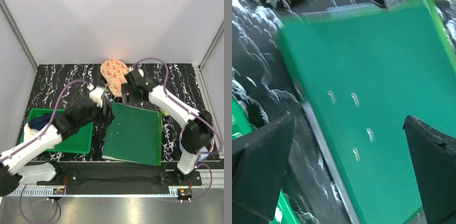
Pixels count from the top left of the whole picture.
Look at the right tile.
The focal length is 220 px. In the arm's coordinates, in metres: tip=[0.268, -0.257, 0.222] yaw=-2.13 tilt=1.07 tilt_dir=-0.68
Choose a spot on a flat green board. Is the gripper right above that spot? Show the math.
Flat green board: at (385, 97)
Spot straight below the gripper: (327, 127)
Gap right in the picture ≈ 0.089 m
Gap up in the picture ≈ 0.048 m
Picture right, in the arm's axes = (cos(yaw), sin(yaw)) = (cos(-2.13), sin(-2.13)) = (-0.531, -0.848)
Picture up, in the arm's axes = (-sin(yaw), cos(yaw)) = (0.848, -0.531)
Move = gap right × picture right + gap up × picture up = 0.089 × (-0.531, -0.848) + 0.048 × (0.848, -0.531) = (-0.007, -0.101) m
Target = tip + move = (0.268, -0.257) + (-0.007, -0.101) = (0.261, -0.358) m
Length of the move = √((-0.007)² + (-0.101)²) = 0.101 m
Lined up (within 0.02 m)? 0.101 ≥ 0.02, so no
